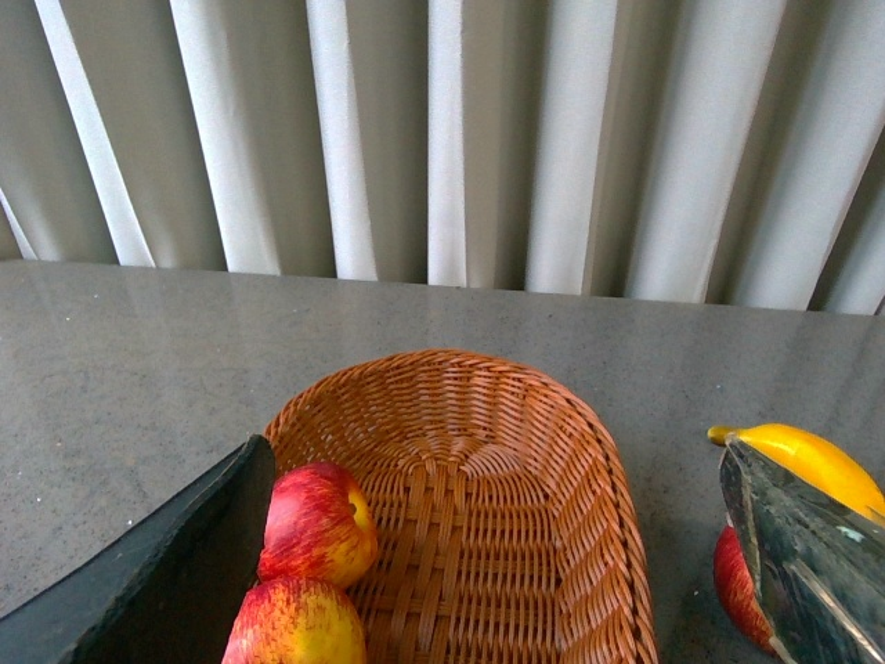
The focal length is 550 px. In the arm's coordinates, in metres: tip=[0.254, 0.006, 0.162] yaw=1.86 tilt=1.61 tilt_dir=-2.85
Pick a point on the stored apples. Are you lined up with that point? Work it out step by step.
Stored apples: at (321, 523)
Going straight down, the gripper lands: below the image
Offset right in the image ≈ -0.065 m
Offset up in the image ≈ 0.125 m
Image right, in the arm's axes = (cos(yaw), sin(yaw)) = (cos(1.86), sin(1.86)) = (-0.285, 0.958)
Image up, in the arm's axes = (-sin(yaw), cos(yaw)) = (-0.958, -0.285)
Move = offset right × image right + offset up × image up = -0.065 × (-0.285, 0.958) + 0.125 × (-0.958, -0.285) = (-0.101, -0.098) m
Target = tip + move = (0.254, 0.006) + (-0.101, -0.098) = (0.153, -0.092) m
Distance to move = √((-0.101)² + (-0.098)²) = 0.141 m
Lined up (within 0.02 m)? 0.141 ≥ 0.02, so no
